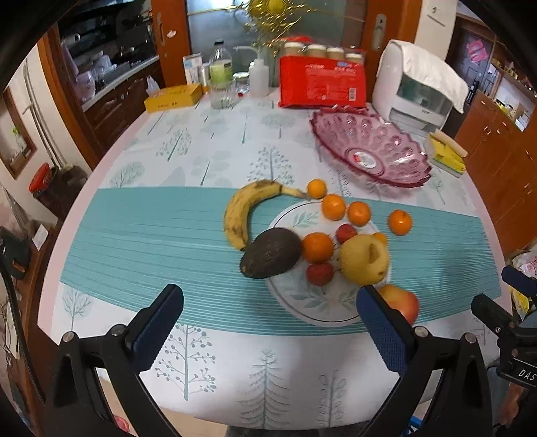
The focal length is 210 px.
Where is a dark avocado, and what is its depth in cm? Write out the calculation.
Location: (275, 252)
Endpoints: (248, 277), (294, 233)
Size in pixels = √((294 - 248)² + (277 - 233)²) = 64 px
Actual size ≈ 7.9 cm
Distance = focal length · actual size / size in pixels = 210 · 7.9 / 64 = 25.9 cm
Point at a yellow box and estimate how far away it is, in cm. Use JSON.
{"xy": [181, 96], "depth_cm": 50.6}
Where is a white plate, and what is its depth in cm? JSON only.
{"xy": [329, 305], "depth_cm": 25.3}
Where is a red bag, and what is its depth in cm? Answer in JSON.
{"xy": [310, 82], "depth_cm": 45.5}
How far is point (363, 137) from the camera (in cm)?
43.5
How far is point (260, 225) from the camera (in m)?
0.32
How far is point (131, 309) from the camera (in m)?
0.24
